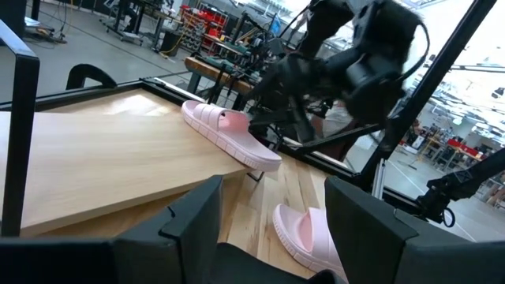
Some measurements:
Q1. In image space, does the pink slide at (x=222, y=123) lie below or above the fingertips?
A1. above

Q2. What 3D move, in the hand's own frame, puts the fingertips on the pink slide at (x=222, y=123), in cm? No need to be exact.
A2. left 7 centimeters, down 7 centimeters, forward 37 centimeters

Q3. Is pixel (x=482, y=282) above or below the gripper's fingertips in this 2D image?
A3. below

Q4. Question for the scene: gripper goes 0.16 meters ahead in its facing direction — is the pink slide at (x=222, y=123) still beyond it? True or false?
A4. true

